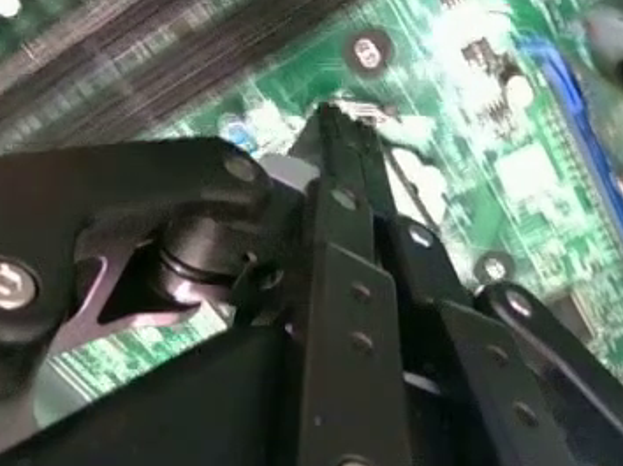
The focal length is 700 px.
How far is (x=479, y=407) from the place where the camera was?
8.4 cm

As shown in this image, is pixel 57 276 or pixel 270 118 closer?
pixel 57 276

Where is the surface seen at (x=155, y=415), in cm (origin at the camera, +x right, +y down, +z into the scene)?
(-1.5, 1.8, 6.9)

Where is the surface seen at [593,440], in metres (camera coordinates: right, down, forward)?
(0.041, 0.030, 0.104)

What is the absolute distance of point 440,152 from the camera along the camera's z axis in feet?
0.60

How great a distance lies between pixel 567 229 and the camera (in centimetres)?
19.8

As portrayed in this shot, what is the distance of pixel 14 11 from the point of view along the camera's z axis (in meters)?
0.14

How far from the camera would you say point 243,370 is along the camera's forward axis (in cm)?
8.0

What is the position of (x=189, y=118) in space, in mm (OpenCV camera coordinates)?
(-31, -29, 172)

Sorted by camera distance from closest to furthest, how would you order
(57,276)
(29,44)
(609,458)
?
(57,276)
(609,458)
(29,44)

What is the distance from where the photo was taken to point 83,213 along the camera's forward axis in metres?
0.09

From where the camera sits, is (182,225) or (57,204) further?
(182,225)

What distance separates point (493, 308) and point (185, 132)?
0.09 metres

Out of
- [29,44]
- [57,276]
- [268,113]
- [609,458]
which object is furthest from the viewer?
[268,113]

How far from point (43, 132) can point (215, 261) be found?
0.269ft

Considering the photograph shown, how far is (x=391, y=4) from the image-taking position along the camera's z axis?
0.529ft

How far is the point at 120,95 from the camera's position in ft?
0.54

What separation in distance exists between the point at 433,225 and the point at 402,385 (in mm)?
112

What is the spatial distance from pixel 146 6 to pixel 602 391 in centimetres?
11.9

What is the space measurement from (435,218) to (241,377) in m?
0.12

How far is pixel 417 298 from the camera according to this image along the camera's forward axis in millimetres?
109

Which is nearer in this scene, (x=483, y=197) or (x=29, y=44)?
(x=29, y=44)

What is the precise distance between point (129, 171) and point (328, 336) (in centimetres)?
4.0
